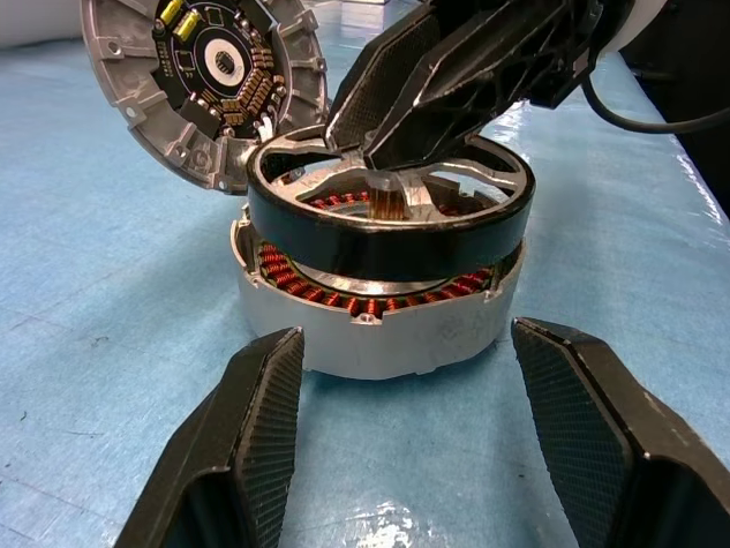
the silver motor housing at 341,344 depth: 117 mm.
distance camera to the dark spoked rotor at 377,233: 110 mm.
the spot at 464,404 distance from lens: 134 mm.
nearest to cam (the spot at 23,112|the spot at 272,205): The spot at 272,205.
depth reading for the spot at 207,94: 155 mm.
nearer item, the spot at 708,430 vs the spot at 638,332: The spot at 708,430.
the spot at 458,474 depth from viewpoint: 115 mm.
